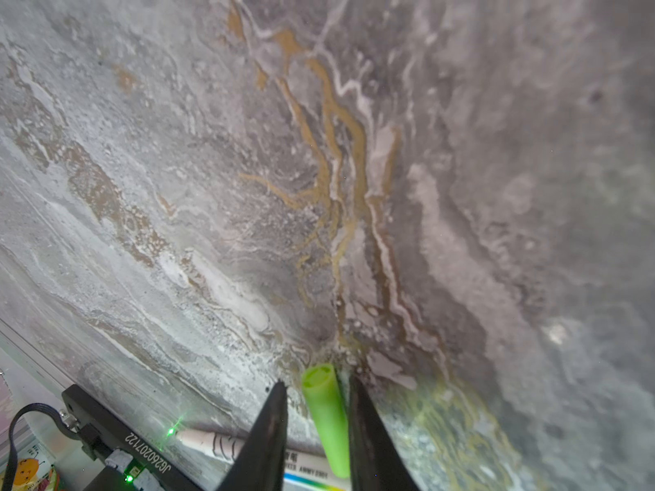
Report the depth value at the point at (230,187). Give it in inches.
=> 3.3
As seen in the photo, which lies farther from the camera: the point at (513,280) or the point at (20,32)?
=> point at (20,32)
ok so the point at (58,305) and the point at (303,421), which one is further away from the camera in this shot
=> point at (58,305)
How much distance separates the camera from the point at (396,421)? Give it in inches.
=> 3.7
How much distance separates the camera from the point at (0,375)? Give it in inches.
=> 14.5
What is the Euclidean distance between the point at (58,305) and the point at (513,280)? Give it in inches.
=> 10.1
I want to know how far the point at (303,421) is from the point at (0,375). Give it in inches.
=> 20.5
